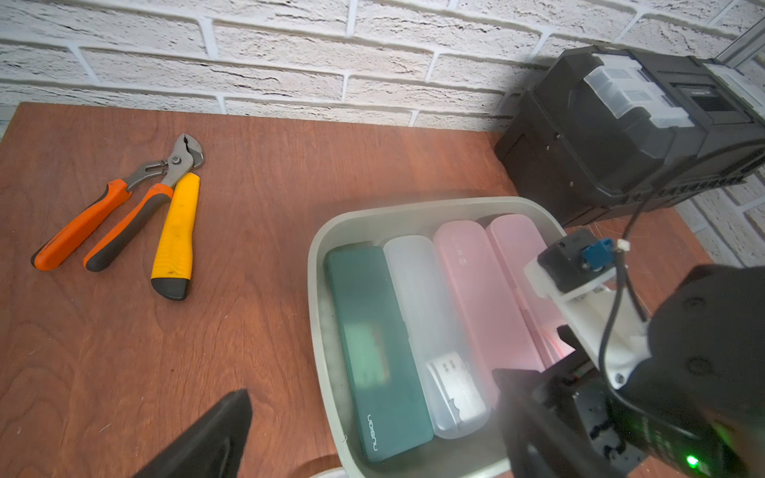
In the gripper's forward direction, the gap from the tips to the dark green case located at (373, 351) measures 14.1 cm.
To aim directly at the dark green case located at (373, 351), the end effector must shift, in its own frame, down.
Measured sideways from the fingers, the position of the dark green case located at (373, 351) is 0.5 cm to the left.
